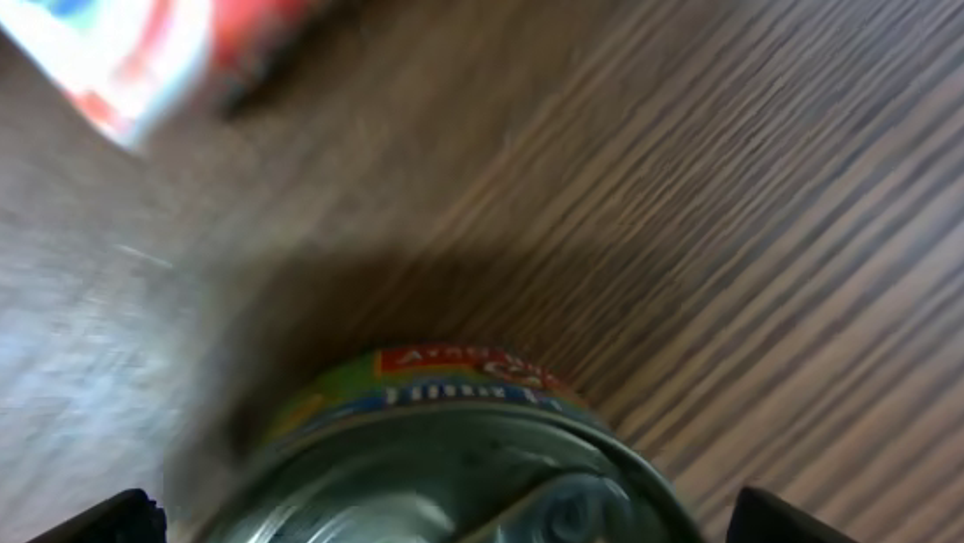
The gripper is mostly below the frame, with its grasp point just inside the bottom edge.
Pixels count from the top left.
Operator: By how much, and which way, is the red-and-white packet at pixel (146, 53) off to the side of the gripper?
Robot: left by 3.0 cm
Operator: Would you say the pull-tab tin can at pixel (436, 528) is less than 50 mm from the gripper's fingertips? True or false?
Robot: true
